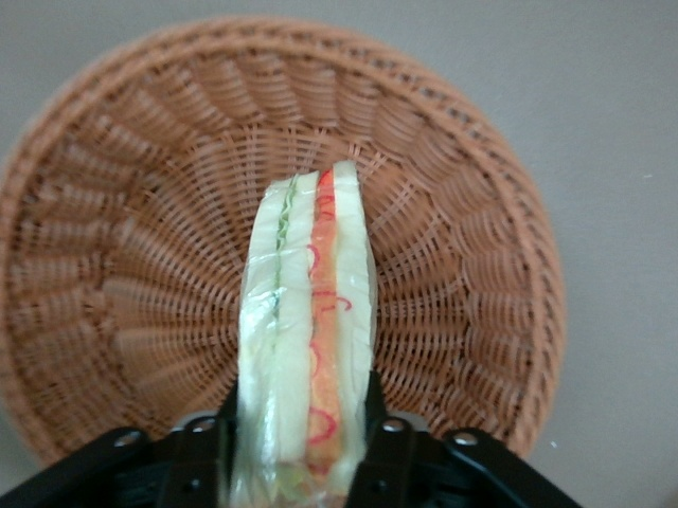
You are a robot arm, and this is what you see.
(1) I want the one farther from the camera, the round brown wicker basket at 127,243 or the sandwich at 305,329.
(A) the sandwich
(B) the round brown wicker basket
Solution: (B) the round brown wicker basket
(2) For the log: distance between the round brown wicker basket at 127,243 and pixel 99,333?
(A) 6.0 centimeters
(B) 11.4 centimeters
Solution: (A) 6.0 centimeters
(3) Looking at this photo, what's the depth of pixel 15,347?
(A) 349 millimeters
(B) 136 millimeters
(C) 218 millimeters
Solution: (C) 218 millimeters
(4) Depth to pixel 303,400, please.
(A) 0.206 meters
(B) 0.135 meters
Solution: (B) 0.135 meters
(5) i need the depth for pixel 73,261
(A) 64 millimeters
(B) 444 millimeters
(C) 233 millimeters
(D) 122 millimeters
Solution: (C) 233 millimeters
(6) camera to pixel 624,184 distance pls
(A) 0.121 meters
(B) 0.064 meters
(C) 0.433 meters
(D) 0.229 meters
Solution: (D) 0.229 meters
